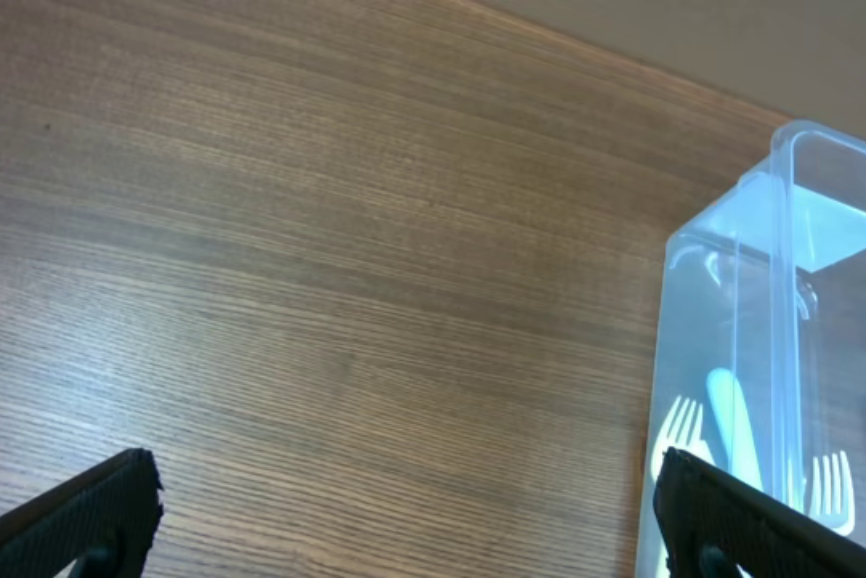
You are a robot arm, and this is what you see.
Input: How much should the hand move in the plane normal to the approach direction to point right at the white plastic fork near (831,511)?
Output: 9.3 inches right and 6.5 inches down
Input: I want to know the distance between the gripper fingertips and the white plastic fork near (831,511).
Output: 12.5 inches
